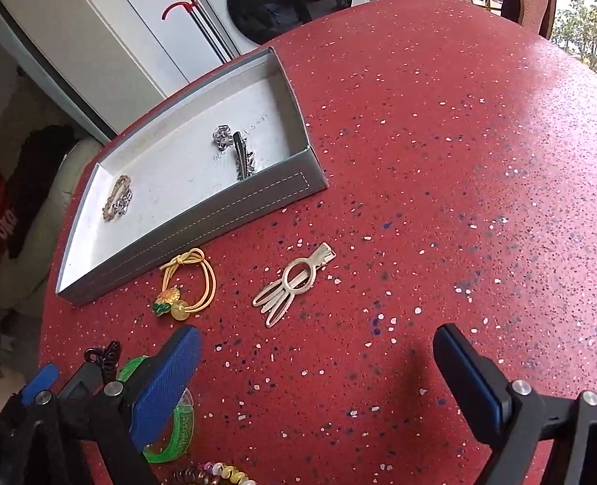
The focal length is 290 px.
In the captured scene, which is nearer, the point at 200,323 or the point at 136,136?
the point at 200,323

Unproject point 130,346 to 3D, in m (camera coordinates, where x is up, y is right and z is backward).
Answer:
(-0.082, -0.136, -0.192)

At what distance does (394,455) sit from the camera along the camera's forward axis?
0.328 feet

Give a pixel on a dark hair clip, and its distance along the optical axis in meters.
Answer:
(242, 156), 0.218 meters

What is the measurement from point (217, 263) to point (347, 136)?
0.131 meters

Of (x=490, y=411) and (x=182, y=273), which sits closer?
(x=490, y=411)

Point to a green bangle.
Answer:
(170, 438)

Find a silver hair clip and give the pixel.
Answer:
(294, 283)

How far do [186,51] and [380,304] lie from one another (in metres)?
1.303

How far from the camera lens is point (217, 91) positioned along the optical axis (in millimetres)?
303

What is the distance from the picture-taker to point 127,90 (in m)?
0.782

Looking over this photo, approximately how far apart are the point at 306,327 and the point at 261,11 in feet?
3.949

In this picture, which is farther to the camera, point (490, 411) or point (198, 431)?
point (198, 431)

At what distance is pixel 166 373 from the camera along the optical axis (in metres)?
0.083

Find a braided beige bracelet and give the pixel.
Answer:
[117, 198]

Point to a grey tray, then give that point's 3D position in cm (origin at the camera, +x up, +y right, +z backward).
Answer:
[212, 220], at (1.5, -5.7, -18.5)

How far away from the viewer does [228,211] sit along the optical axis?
0.598ft

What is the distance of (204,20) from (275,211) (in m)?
0.949

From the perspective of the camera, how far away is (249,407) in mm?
137

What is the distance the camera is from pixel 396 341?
126mm

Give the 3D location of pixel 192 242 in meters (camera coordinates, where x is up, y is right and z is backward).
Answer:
(0.000, -0.077, -0.201)

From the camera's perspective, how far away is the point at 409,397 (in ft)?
0.365
